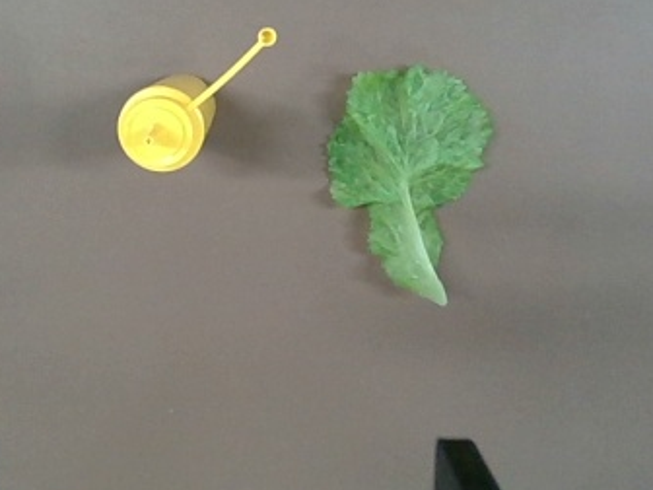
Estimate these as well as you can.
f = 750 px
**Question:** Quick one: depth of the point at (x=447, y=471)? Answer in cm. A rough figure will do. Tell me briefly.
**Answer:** Estimated at 14 centimetres.

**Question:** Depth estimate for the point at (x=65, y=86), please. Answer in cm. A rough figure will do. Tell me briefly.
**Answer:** Maybe 53 centimetres.

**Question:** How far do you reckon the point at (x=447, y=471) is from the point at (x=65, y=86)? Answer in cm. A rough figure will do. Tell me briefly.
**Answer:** Around 47 centimetres.

